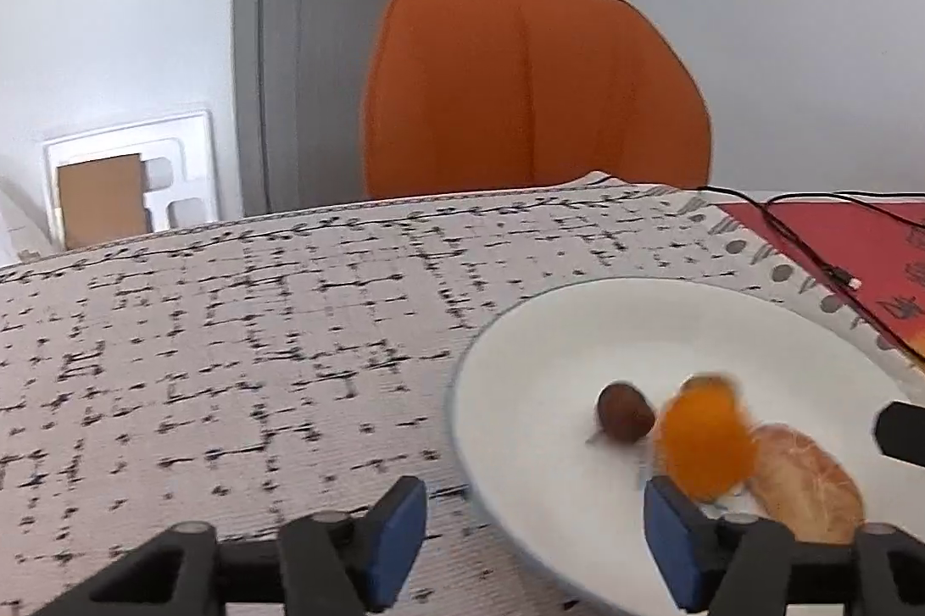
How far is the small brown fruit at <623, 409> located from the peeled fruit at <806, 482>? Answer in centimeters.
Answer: 8.1 centimeters
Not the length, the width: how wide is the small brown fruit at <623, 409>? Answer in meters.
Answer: 0.022 meters
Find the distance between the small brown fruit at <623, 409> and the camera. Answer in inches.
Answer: 10.0 inches
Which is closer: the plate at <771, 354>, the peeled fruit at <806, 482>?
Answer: the peeled fruit
